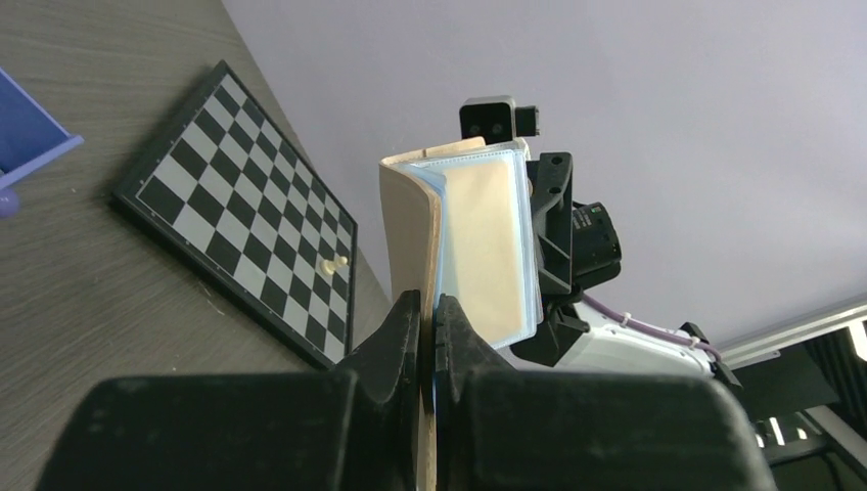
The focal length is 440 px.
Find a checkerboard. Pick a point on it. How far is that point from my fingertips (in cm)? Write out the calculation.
Where the fingertips would meet: at (424, 301), depth ~ 14.9 cm
Checkerboard: at (224, 191), depth ~ 46.0 cm
Ahead = object depth - fingertip depth = 46.0 - 14.9 = 31.1 cm
Right of the fingertips ~ -21.5 cm
Down from the fingertips ~ -7.6 cm
Distance = sqrt(ahead**2 + right**2 + down**2) = sqrt(31.1**2 + (-21.5)**2 + (-7.6)**2) = 38.6 cm
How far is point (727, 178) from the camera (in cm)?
73.9
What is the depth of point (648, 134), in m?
0.73
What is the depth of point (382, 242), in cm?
80.5
